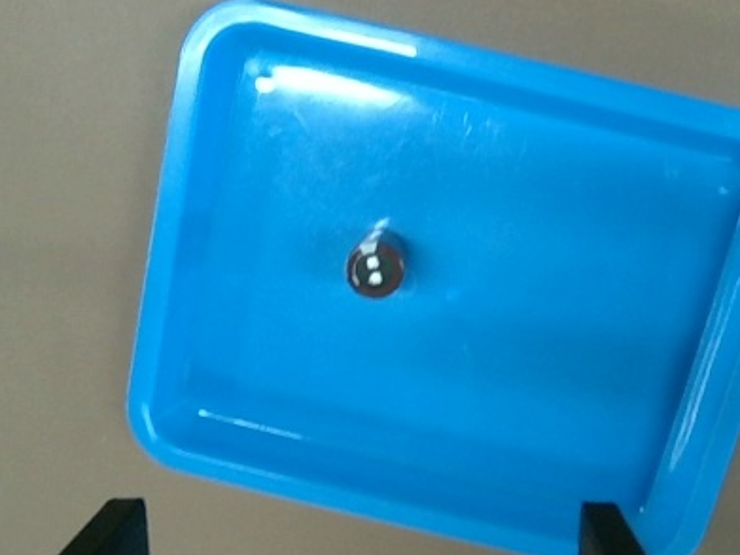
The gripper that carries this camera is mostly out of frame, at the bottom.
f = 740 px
| Wrist camera up/down from the gripper's centerline toward the blue tray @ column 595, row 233 | up |
| the blue tray horizontal offset from tool tip (inches) | right by 4.4 |
| forward TCP travel left to the blue tray (inches) | 9.8 |
